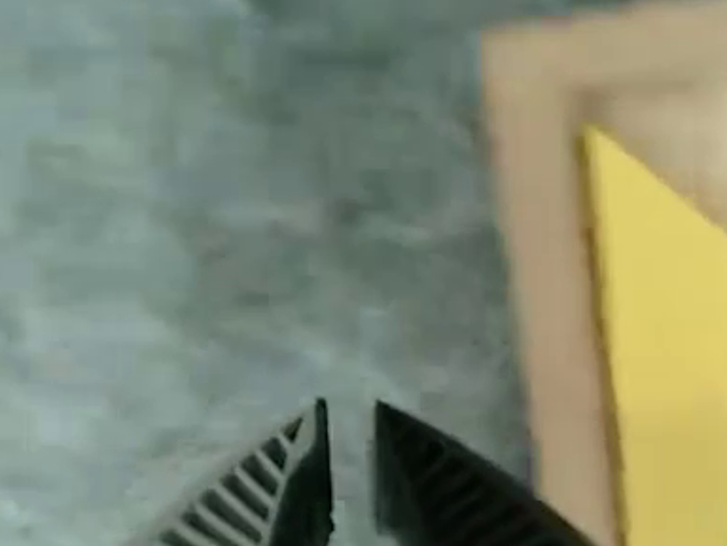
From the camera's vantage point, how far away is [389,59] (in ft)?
0.405

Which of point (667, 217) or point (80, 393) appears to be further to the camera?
point (80, 393)

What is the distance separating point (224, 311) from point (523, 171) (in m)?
0.051

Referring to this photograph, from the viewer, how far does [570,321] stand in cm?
12.2

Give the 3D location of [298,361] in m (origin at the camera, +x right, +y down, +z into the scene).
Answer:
(-0.010, 0.014, 0.135)

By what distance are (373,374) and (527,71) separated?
5.2cm

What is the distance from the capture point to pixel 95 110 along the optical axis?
0.128m

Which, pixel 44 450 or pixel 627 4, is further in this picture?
pixel 44 450

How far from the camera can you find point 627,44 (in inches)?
4.41

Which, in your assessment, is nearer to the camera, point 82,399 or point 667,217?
point 667,217

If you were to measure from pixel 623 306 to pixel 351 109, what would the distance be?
0.048 meters

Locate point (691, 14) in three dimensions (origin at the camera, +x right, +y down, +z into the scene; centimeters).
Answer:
(4.2, -3.3, 11.0)

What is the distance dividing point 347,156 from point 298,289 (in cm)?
2.2

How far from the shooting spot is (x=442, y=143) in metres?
0.126

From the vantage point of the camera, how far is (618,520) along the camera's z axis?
13.0 centimetres

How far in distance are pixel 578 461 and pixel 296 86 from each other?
0.229 ft

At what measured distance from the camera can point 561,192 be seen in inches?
4.63

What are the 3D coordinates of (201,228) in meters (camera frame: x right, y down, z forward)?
(-0.024, -0.007, 0.131)

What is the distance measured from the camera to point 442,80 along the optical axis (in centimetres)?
12.4

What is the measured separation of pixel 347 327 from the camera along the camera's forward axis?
13.3 centimetres
